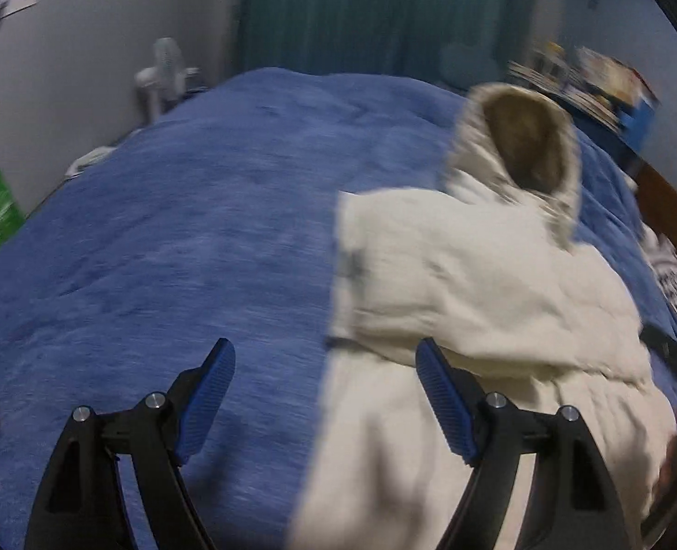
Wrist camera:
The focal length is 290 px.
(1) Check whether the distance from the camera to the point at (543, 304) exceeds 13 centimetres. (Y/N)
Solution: Y.
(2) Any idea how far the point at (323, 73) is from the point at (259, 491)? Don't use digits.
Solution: Two hundred thirty-nine centimetres.
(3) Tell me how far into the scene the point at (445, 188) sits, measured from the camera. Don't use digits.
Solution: Forty-six centimetres.
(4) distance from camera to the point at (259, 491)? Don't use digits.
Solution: Thirteen centimetres.
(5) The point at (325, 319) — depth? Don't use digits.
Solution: Twenty-five centimetres.
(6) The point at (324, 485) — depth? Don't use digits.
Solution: Twelve centimetres.
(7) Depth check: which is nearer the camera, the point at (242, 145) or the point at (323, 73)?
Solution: The point at (242, 145).
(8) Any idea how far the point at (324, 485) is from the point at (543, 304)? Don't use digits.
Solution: Twenty centimetres.
